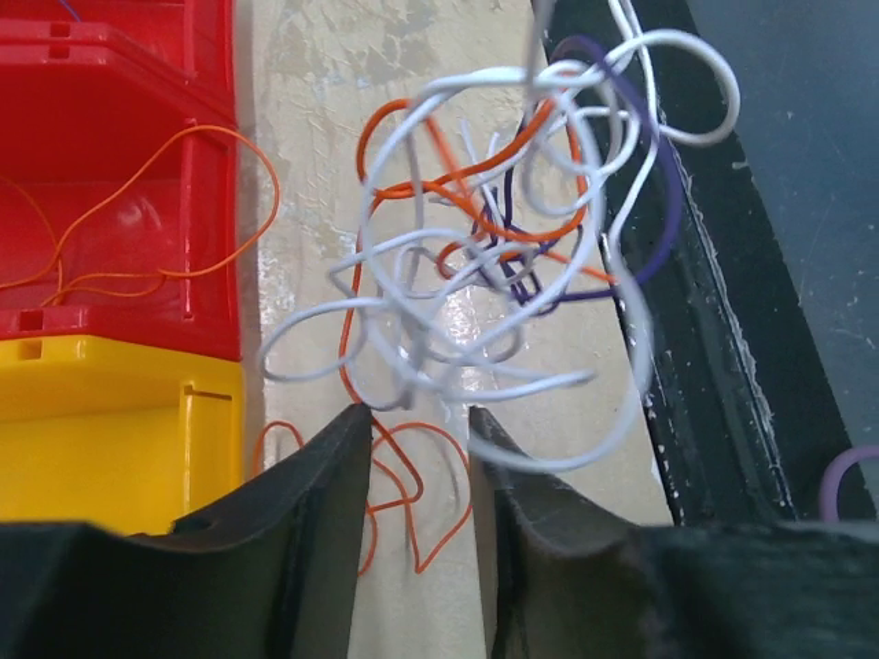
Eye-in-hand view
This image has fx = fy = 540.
Q: Would shoving the red plastic bin at (92, 113) leftward bring it closer to the middle of the picture?
A: no
Q: To slip past the red plastic bin at (92, 113) without contact, should the gripper travel along the right or left part of the frame?
A: right
Q: For the part of the yellow plastic bin at (120, 433) to be deleted by the crop, which half of the frame should be trimmed off, right or left?
A: left
